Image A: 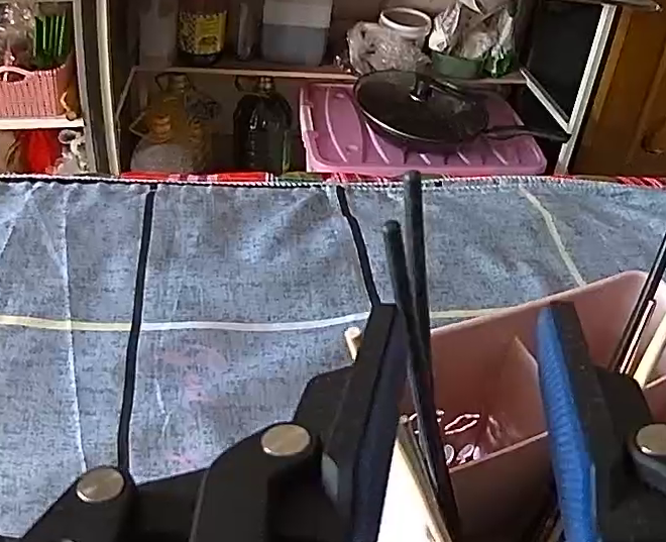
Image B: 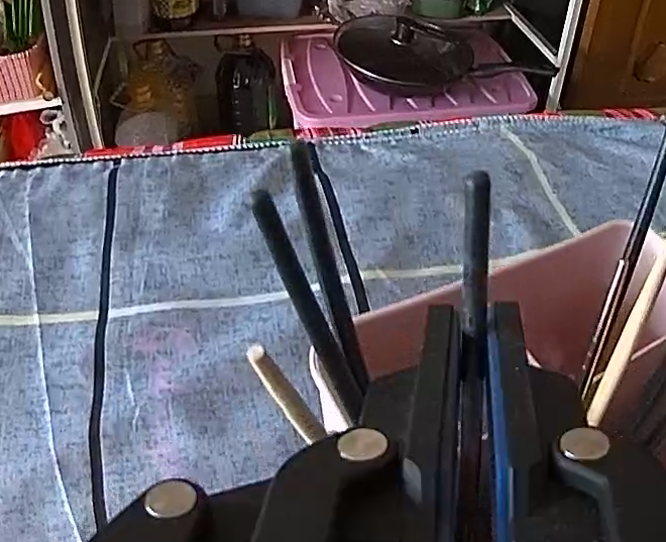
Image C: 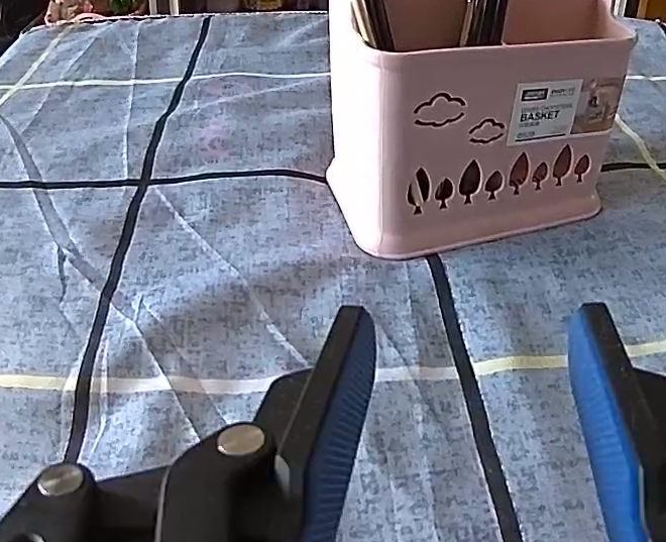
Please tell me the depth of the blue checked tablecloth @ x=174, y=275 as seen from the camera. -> around 30.0 centimeters
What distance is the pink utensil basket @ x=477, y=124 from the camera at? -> around 27.7 centimeters
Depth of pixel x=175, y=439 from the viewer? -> around 22.9 centimeters
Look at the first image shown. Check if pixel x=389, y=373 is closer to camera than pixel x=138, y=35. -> yes
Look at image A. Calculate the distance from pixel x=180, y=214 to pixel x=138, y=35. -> around 99.0 centimeters
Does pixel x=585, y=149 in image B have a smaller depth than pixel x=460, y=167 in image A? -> yes
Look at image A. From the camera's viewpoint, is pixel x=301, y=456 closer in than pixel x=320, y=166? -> yes
